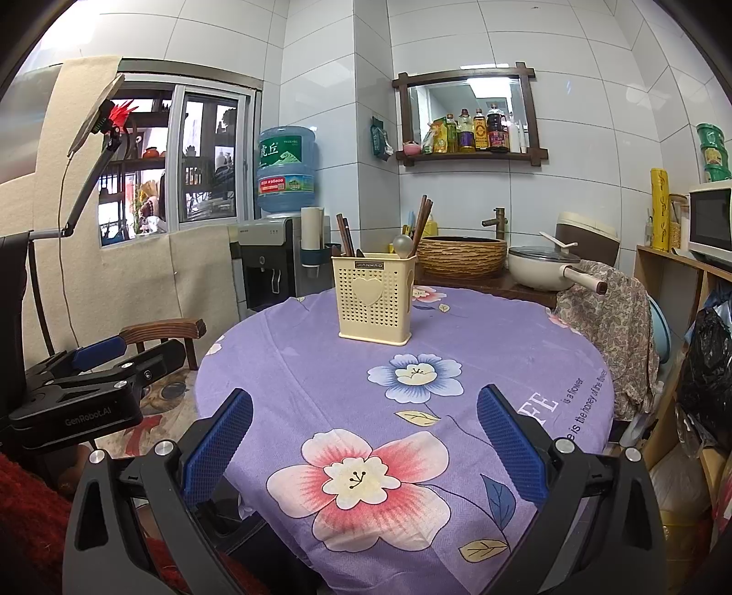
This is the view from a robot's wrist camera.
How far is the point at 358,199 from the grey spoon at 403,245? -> approx 74.7 cm
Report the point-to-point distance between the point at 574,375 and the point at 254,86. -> My estimate is 168.5 cm.
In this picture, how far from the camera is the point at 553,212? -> 105.0 cm, roughly.
